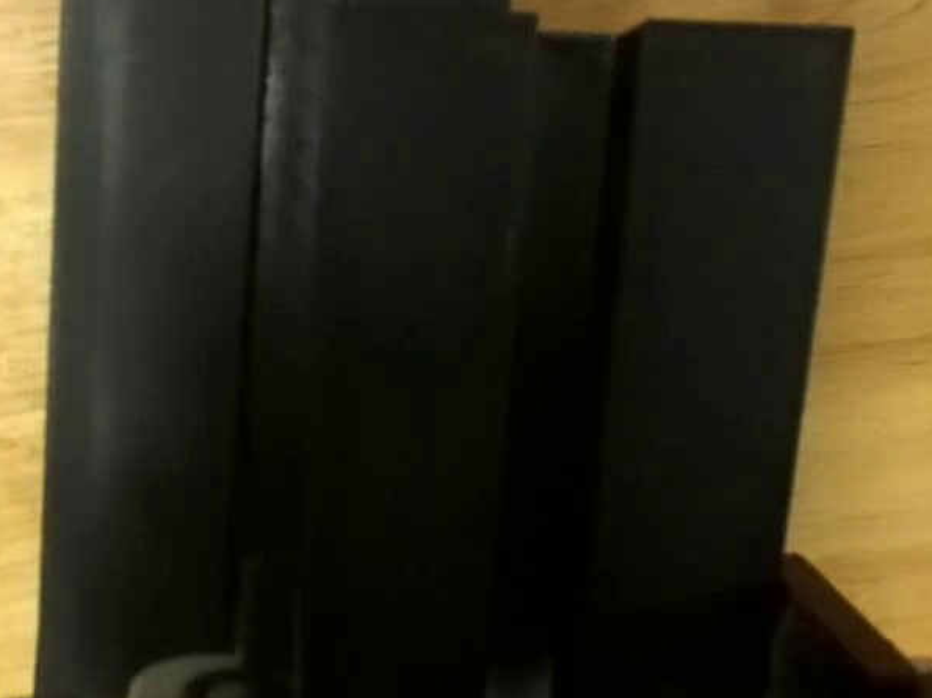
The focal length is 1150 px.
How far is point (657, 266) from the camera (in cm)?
14.2
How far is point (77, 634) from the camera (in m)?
0.206
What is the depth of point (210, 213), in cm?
18.2
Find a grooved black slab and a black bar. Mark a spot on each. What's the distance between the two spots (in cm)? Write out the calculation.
Grooved black slab: at (431, 72), depth ≈ 13.2 cm
Black bar: at (724, 143), depth ≈ 14.0 cm
Offset in the image plane ≈ 3.7 cm
Depth offset = 14.0 − 13.2 = 0.8 cm
Distance = √(offset in the image plane² + depth offset²) = √(3.7² + 0.8²) = 3.8 cm
